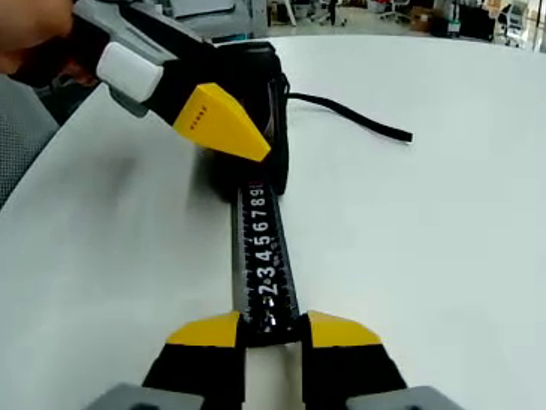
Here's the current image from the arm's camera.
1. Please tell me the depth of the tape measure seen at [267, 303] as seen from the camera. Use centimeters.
Roughly 12cm from the viewpoint.
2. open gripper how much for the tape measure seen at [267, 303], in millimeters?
Roughly 24mm.
